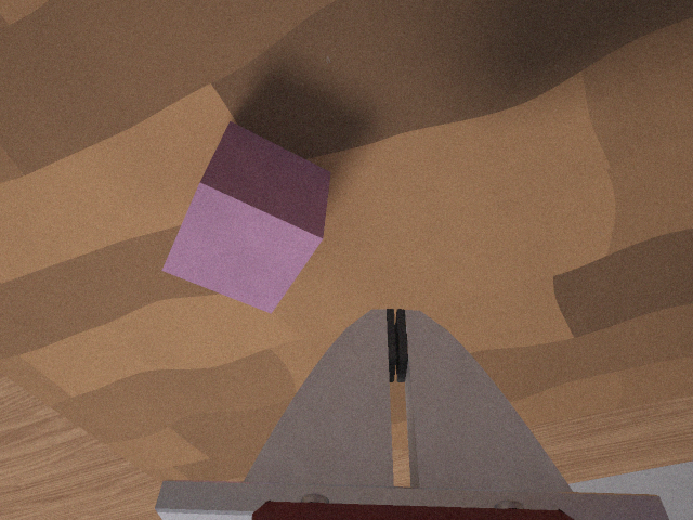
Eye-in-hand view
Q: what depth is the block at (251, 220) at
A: 150 millimetres
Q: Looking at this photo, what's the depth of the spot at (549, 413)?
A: 284 millimetres
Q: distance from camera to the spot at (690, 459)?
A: 315 millimetres
